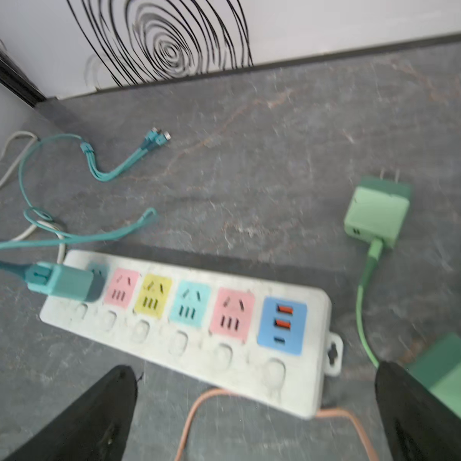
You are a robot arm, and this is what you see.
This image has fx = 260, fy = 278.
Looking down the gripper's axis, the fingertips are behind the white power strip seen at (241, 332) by 3.3 inches.
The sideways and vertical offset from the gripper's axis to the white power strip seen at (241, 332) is 0.5 inches to the left and 2.7 inches down.
